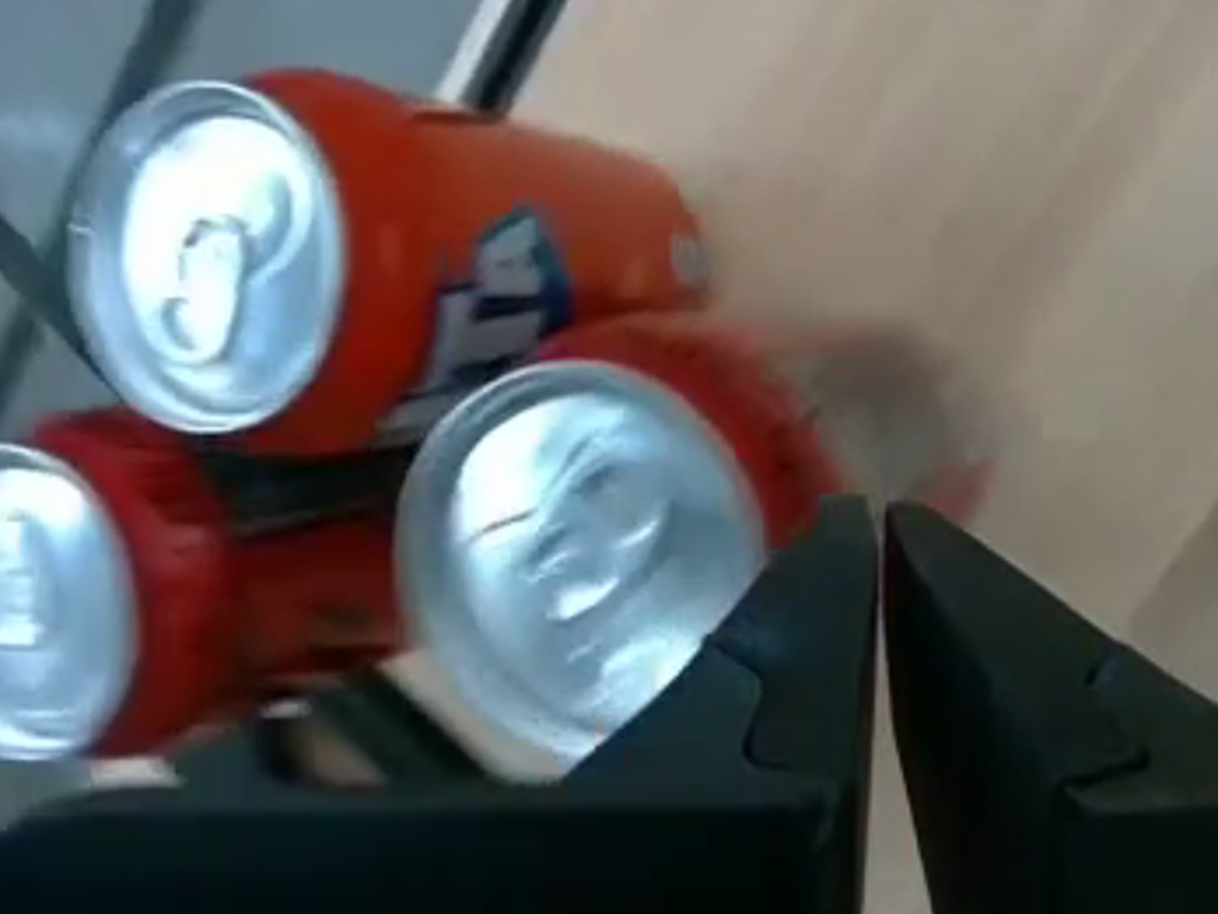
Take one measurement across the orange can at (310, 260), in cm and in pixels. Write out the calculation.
Physical span ≈ 12.5 cm
Edge pixels: (75, 294), (688, 206)
Span in pixels = √((688 - 75)² + (294 - 206)²) = 619 px
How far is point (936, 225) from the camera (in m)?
0.255
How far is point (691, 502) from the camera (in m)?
0.137
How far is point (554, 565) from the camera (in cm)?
14.2
